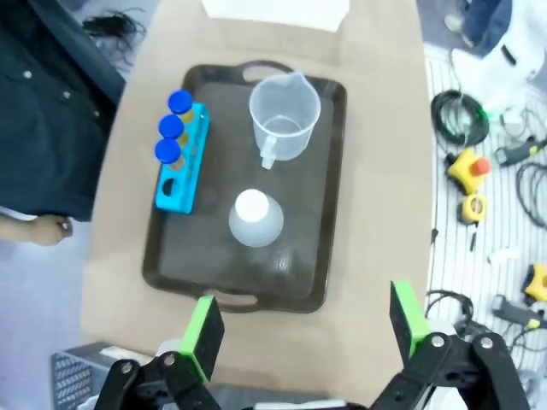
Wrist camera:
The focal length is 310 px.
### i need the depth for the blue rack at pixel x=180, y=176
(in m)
0.440 meters.

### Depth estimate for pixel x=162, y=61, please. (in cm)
54.2 centimeters.

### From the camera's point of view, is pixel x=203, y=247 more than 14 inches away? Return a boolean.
True

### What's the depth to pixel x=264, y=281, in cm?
47.7 centimeters.

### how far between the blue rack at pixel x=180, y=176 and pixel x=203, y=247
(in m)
0.119 meters.

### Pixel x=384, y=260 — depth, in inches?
19.3 inches.

